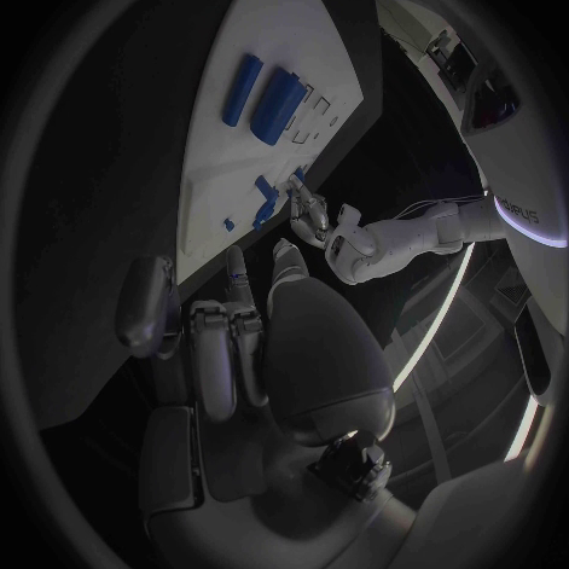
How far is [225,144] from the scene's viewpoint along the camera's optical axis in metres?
0.138

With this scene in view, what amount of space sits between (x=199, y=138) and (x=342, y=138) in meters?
0.483

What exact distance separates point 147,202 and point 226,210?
0.389 feet

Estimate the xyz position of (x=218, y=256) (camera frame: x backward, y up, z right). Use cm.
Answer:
(-39.3, 5.7, -17.0)

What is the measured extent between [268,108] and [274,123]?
0.046 ft

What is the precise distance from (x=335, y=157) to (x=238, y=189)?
1.714ft

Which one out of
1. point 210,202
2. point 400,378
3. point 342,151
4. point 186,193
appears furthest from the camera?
point 400,378

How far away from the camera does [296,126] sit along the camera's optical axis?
0.588 feet

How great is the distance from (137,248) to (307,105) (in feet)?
0.811

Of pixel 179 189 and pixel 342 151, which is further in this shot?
pixel 342 151

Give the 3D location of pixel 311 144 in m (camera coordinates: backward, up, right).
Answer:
(-0.283, 0.229, 0.056)

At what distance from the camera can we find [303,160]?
0.333m

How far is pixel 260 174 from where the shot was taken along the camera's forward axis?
220mm

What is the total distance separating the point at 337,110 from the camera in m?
0.229

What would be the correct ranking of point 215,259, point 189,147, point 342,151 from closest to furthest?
1. point 189,147
2. point 215,259
3. point 342,151

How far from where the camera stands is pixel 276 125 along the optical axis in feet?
0.422

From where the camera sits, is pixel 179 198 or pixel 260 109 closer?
pixel 260 109

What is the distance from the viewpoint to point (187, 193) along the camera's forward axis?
13.8 centimetres

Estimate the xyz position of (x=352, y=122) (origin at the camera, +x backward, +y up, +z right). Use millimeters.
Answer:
(-356, 372, 197)

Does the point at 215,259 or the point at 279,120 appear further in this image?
the point at 215,259

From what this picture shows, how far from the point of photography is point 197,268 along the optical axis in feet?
1.051

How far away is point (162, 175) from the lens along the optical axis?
0.111m

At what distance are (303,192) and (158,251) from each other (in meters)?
0.301
